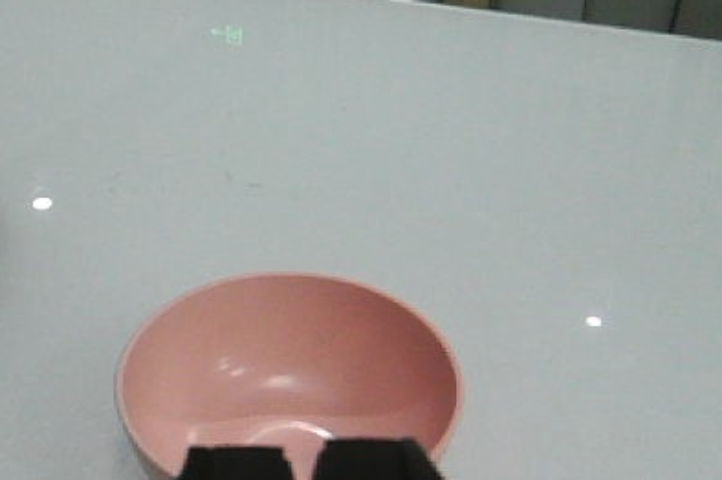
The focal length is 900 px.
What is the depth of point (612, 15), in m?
1.149
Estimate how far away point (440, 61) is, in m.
0.745
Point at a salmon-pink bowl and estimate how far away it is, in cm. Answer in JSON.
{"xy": [273, 360], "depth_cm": 40.9}
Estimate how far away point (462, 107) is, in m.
0.679
